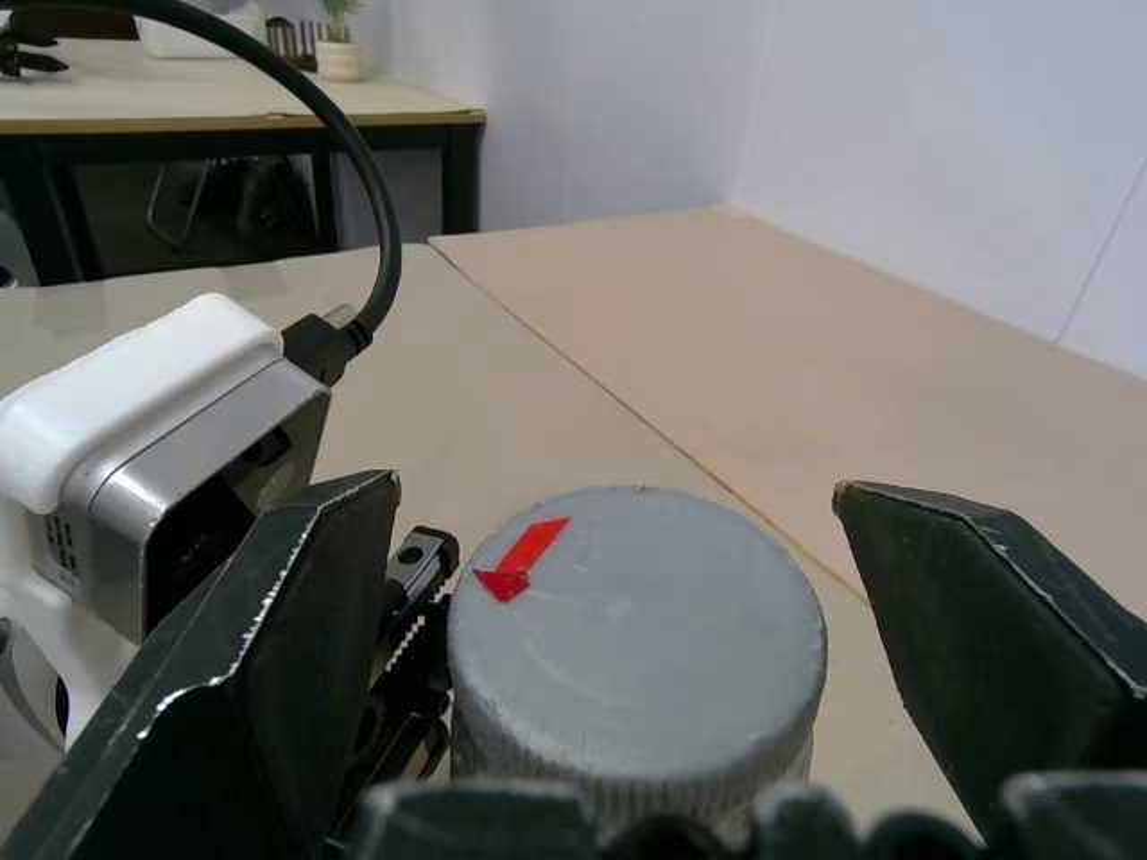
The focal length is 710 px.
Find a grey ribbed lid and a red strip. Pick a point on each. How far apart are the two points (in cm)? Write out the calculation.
Grey ribbed lid: at (651, 676), depth ≈ 7.2 cm
Red strip: at (508, 581), depth ≈ 7.4 cm
Gap in the image plane ≈ 1.8 cm
Depth gap = 7.4 − 7.2 = 0.2 cm
Total distance = √(gap in the image plane² + depth gap²) = √(1.8² + 0.2²) = 1.8 cm
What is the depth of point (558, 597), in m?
0.072
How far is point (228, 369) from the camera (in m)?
0.114
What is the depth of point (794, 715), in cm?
7.3
